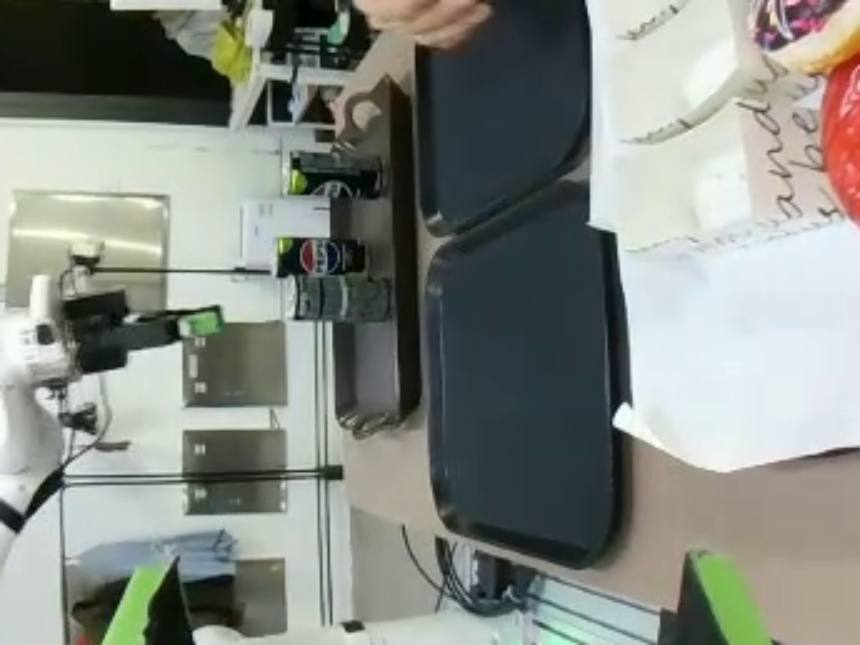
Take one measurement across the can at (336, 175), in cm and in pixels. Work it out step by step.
True span ~ 11.6 cm
Edge pixels: (283, 172), (383, 178)
Span in the image = sqrt((383 - 283)**2 + (178 - 172)**2) = 100 px
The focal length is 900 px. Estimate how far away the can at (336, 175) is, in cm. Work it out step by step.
Depth = focal length * true span / span in the image = 900 * 11.6 / 100 = 104.4 cm
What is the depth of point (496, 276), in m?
0.75
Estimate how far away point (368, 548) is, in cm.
345.3
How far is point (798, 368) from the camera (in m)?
0.39
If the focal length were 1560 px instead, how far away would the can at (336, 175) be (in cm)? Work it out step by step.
Depth = focal length * true span / span in the image = 1560 * 11.6 / 100 = 181.0 cm
